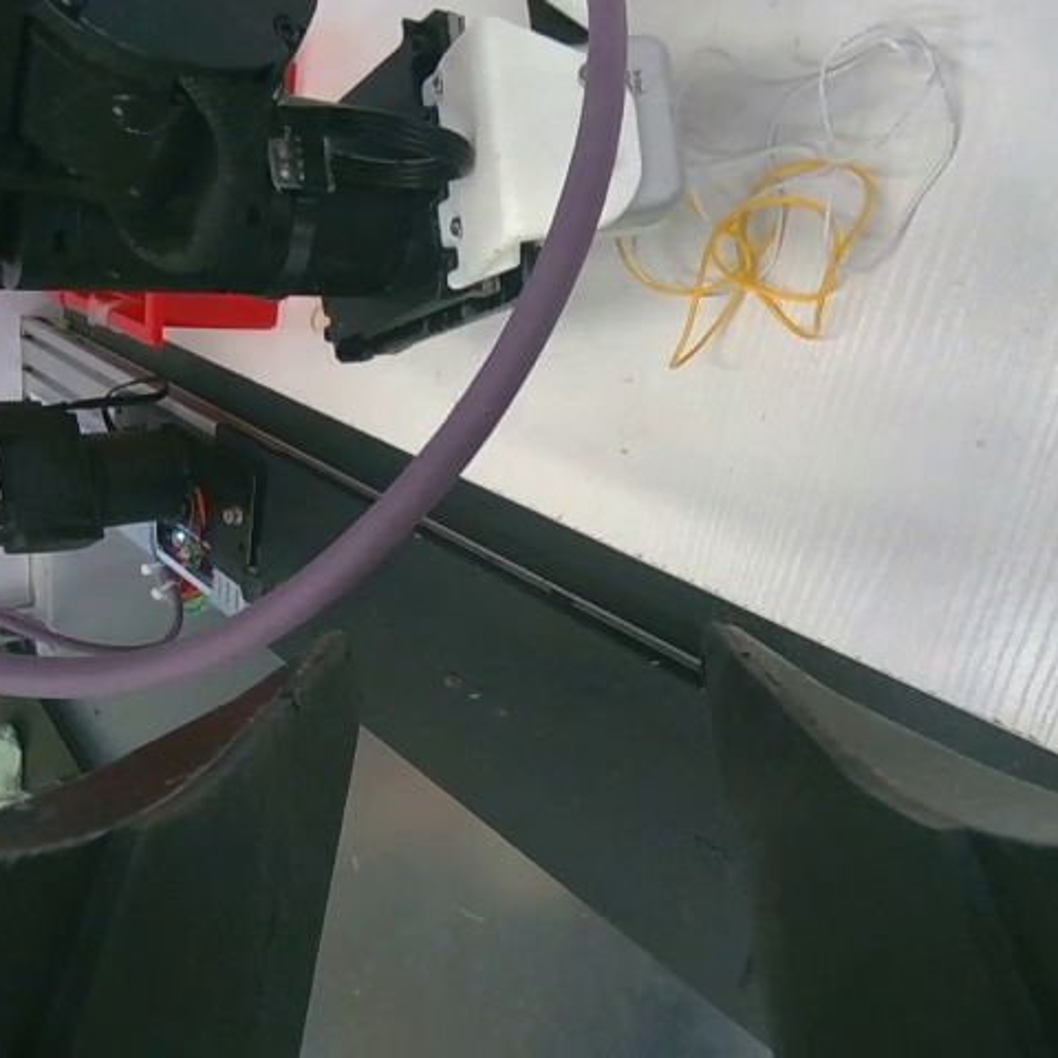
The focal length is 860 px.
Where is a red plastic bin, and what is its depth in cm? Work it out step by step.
Location: (142, 318)
Opposite edges: (88, 318), (273, 324)
Size in pixels = sqrt((273 - 88)^2 + (324 - 318)^2) = 185 px
Real size: about 10.3 cm
Depth = focal length * real size / size in pixels = 860 * 10.3 / 185 = 47.9 cm
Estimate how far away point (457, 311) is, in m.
0.262
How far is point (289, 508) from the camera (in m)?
0.515
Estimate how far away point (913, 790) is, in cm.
7.7
